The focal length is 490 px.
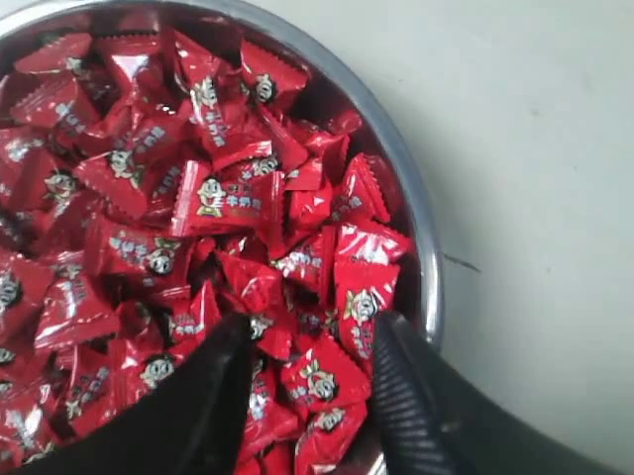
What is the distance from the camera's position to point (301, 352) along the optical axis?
0.632 ft

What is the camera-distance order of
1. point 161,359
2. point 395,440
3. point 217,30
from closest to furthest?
point 395,440, point 161,359, point 217,30

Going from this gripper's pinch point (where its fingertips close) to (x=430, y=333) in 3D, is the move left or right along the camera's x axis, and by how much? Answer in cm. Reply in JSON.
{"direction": "right", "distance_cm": 4.0}

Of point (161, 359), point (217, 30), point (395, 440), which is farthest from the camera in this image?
point (217, 30)

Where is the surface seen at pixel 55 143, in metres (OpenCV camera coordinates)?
(-0.109, -0.031, 0.206)

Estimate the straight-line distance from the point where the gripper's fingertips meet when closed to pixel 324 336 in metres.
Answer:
0.069

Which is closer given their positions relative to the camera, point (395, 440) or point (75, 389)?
point (395, 440)

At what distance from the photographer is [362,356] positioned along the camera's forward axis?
0.599 ft

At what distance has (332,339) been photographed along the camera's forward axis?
0.611ft

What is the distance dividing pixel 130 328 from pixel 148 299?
1.8 cm

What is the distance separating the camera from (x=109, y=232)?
0.610ft

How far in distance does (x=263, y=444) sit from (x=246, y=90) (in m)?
0.138

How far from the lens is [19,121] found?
0.646ft

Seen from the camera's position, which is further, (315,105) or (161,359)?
(315,105)

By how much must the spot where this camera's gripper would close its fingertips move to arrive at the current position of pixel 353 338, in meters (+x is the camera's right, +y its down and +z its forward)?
(0.015, 0.014, 0.062)

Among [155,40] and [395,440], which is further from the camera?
[155,40]

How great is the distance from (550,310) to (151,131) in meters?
0.178

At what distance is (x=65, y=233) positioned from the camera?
0.186 m

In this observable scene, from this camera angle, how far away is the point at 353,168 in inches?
7.78

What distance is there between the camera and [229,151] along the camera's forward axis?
0.197 meters

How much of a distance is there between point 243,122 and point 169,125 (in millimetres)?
30

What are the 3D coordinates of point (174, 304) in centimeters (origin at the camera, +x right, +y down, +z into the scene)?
(-5.8, 3.6, 20.1)

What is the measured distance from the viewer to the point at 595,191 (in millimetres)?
210

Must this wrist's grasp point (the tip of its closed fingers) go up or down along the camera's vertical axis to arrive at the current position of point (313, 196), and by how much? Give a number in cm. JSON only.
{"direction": "up", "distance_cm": 4.0}

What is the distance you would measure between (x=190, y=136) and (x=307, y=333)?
3.66 inches

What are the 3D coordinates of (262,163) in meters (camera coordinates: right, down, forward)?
(-0.022, -0.021, 0.196)

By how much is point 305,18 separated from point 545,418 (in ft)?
0.661
